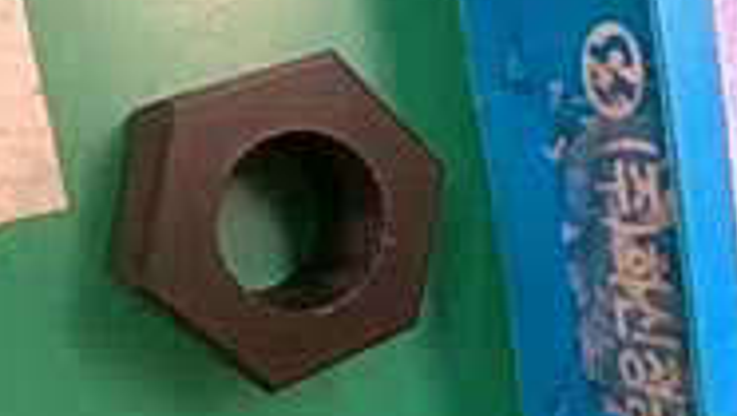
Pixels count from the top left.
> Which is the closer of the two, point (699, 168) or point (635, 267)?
Point (699, 168)
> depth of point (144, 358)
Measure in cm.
27.5 cm
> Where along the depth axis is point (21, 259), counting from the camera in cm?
26.0 cm
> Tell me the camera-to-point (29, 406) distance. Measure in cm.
26.1 cm
